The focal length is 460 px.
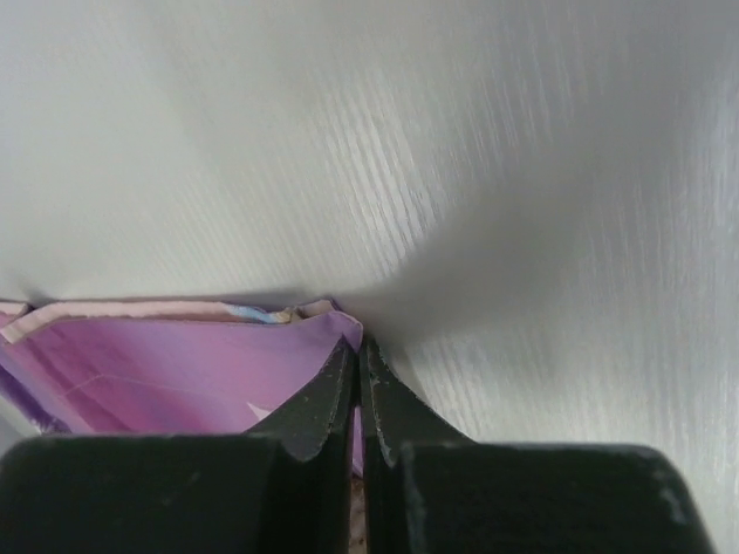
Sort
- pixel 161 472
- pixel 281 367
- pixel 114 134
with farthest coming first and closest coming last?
1. pixel 281 367
2. pixel 114 134
3. pixel 161 472

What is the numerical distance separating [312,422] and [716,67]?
0.085 m

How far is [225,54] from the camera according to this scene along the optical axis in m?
0.109

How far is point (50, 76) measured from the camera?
0.482 ft

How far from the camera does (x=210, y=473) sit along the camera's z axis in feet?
0.106

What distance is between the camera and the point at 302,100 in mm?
107

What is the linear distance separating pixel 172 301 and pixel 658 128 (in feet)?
0.599

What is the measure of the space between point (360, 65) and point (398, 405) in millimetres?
70

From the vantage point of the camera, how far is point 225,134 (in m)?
0.125

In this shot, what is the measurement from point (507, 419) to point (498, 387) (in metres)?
0.014

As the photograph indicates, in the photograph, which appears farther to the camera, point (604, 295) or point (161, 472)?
point (604, 295)

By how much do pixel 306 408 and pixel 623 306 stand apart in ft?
0.230

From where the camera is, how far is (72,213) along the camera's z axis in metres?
0.195

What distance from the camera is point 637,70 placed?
7.3 cm

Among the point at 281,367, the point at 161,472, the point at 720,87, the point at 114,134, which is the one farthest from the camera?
the point at 281,367

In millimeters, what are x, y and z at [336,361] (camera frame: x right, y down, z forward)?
(-8, 22, 118)

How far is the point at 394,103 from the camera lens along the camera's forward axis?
9.6cm

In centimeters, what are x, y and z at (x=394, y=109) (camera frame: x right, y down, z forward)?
(0.5, -3.5, 9.7)

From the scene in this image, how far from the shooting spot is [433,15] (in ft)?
0.272

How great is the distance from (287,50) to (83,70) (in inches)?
3.09

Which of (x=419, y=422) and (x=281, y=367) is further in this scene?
(x=281, y=367)

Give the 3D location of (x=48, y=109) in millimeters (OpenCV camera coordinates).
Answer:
(-112, -58, 159)

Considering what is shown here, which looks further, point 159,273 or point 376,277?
point 159,273
